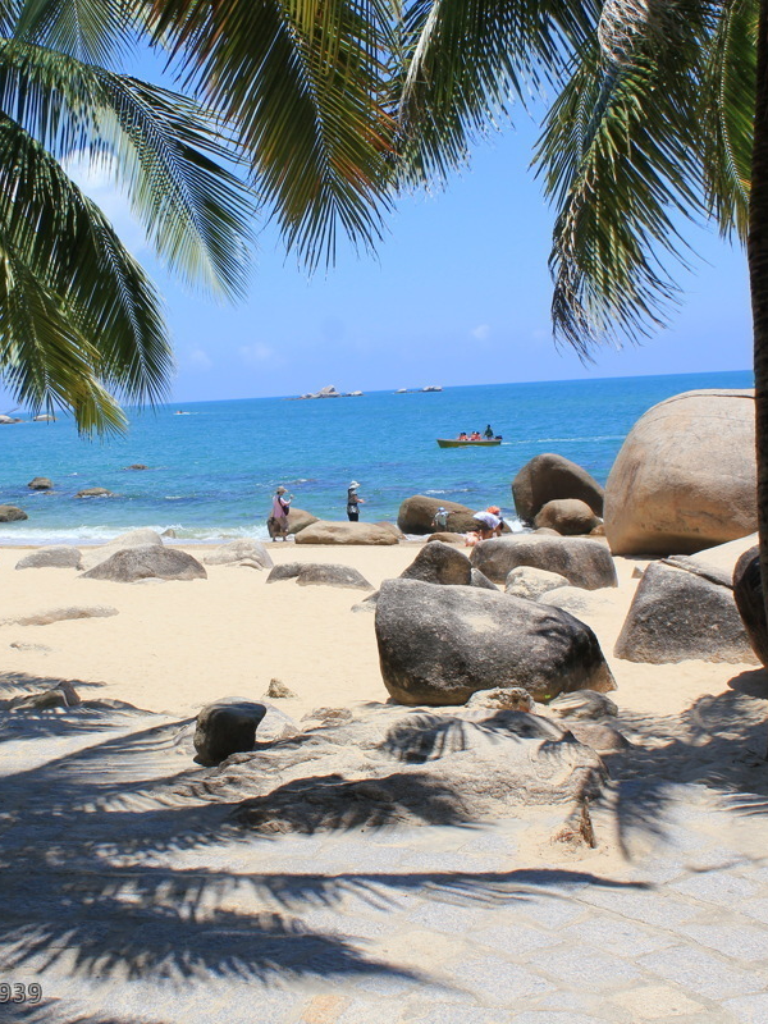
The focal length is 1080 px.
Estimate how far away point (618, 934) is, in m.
3.541
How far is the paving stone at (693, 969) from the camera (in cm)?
327.9
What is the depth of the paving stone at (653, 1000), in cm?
307.0
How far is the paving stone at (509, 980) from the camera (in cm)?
319.7
